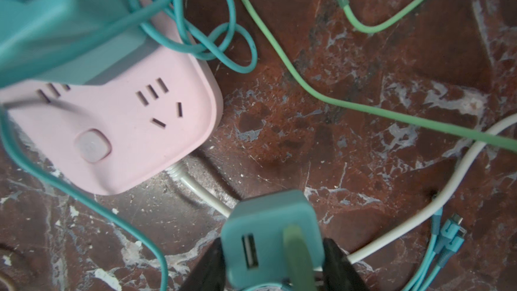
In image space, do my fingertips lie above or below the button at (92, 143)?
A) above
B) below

B)

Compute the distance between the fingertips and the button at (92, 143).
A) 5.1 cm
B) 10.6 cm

B)

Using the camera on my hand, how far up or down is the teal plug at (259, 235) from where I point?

1.6 cm up

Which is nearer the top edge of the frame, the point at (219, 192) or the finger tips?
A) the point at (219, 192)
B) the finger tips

A)

